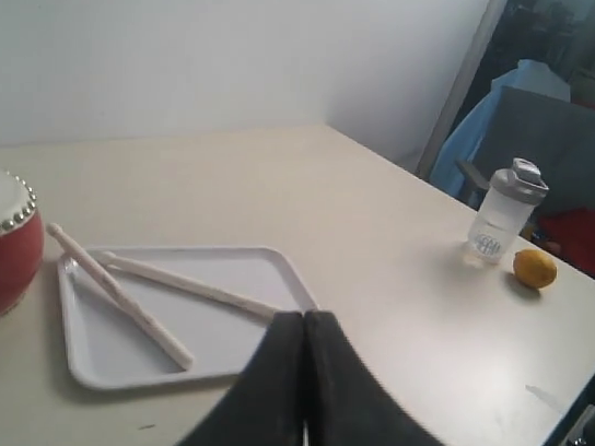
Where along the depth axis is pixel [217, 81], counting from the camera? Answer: 92.6 cm
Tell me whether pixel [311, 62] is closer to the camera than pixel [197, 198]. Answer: No
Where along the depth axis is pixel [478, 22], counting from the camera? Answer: 146.3 cm
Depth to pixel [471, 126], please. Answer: 163.2 cm
